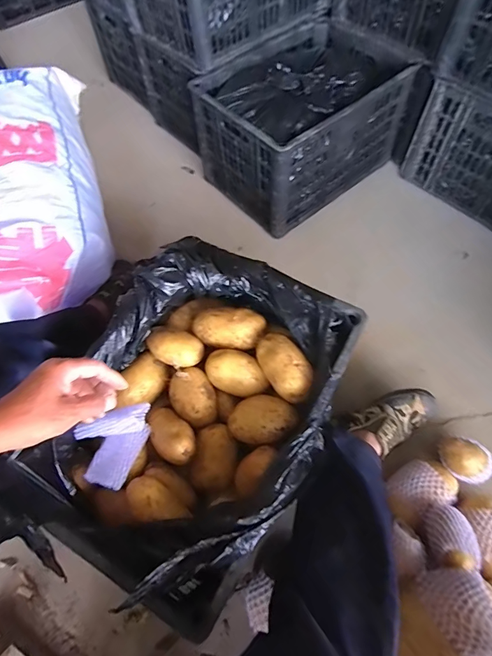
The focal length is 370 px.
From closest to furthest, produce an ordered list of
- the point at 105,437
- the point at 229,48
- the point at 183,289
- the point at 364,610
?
the point at 364,610 < the point at 105,437 < the point at 183,289 < the point at 229,48

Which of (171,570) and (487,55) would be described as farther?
(487,55)

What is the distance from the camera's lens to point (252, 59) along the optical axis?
939 mm

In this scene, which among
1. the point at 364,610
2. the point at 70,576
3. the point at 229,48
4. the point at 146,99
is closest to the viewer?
the point at 364,610

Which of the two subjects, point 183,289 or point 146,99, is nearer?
point 183,289

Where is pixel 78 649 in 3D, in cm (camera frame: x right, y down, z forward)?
(-28.1, 53.7, 62.1)

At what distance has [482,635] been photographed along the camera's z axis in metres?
0.47

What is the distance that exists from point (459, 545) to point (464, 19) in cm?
97.1

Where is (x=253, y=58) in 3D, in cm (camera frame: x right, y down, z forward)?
(1.9, -68.0, 93.8)

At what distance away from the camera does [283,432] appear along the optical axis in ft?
1.80

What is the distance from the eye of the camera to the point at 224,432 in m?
0.60

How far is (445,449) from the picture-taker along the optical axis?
674mm

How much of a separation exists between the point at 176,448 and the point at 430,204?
95.2 centimetres

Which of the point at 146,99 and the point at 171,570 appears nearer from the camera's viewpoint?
the point at 171,570

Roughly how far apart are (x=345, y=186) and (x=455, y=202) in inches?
11.68

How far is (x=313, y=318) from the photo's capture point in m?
0.60

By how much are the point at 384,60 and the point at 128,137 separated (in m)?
0.76

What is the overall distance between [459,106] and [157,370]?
0.90 m

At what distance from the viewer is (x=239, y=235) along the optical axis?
113.4 centimetres

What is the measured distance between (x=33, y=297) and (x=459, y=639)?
860 mm

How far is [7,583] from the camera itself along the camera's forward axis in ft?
2.20

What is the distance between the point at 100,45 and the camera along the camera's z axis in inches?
51.63

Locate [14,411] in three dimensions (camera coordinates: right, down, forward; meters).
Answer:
(-0.222, 0.080, 0.355)
